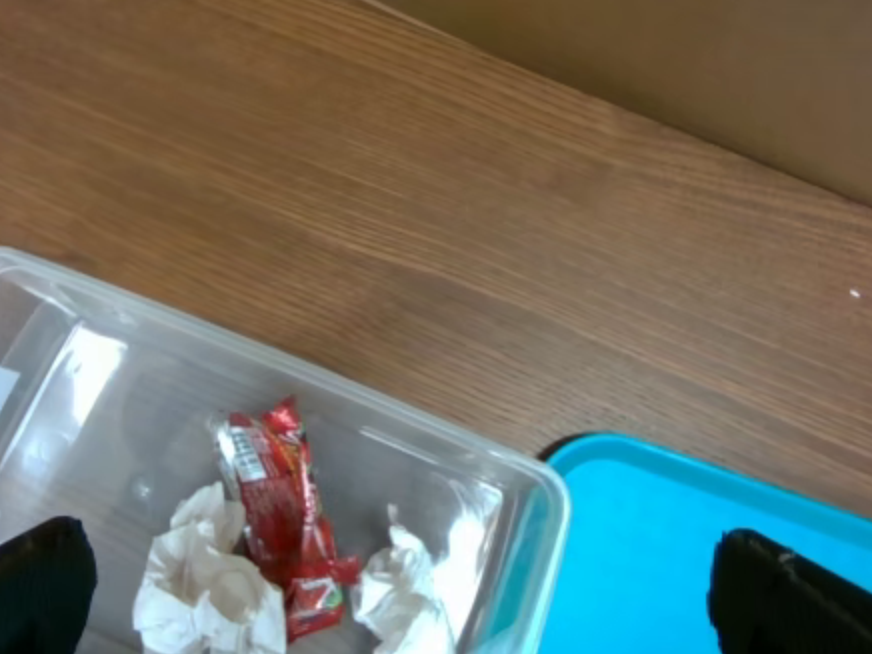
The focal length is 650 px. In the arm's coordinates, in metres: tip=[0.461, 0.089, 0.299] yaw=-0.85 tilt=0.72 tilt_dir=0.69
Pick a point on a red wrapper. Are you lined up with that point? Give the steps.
Red wrapper: pixel (287, 523)
Going straight down, the gripper lands at: (388, 512)
Error right in the image ≈ -0.056 m
Error up in the image ≈ -0.006 m
Image right, in the arm's axes = (cos(yaw), sin(yaw)) = (cos(-0.85), sin(-0.85)) = (0.660, -0.751)
Image up, in the arm's axes = (-sin(yaw), cos(yaw)) = (0.751, 0.660)
Move = error right × image right + error up × image up = -0.056 × (0.660, -0.751) + (-0.006) × (0.751, 0.660) = (-0.041, 0.038) m
Target = tip + move = (0.461, 0.089) + (-0.041, 0.038) = (0.420, 0.127) m
Distance to move = √((-0.041)² + 0.038²) = 0.056 m
Lined up (within 0.02 m)? 0.056 ≥ 0.02, so no
